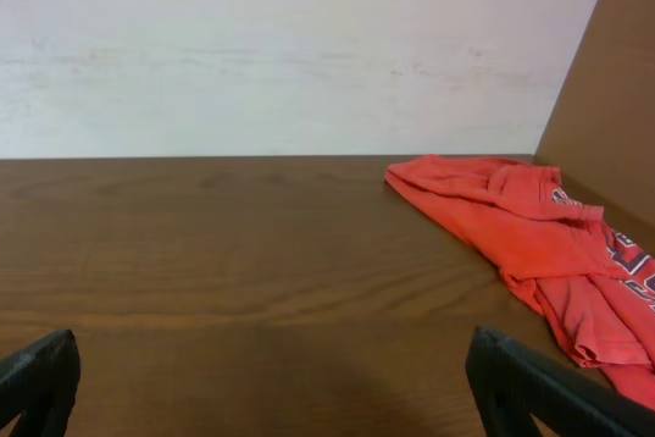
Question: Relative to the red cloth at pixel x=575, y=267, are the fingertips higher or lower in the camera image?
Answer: The fingertips are lower in the camera image.

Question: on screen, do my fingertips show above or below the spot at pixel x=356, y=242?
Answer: In the photo, the fingertips are below the spot at pixel x=356, y=242.

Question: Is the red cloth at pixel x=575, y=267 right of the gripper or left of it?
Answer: That's right.

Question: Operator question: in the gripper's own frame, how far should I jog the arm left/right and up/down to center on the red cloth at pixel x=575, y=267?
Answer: Shift 11.7 in right and 5.3 in down.

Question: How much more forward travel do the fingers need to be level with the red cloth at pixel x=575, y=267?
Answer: The red cloth at pixel x=575, y=267: 10.2 in.

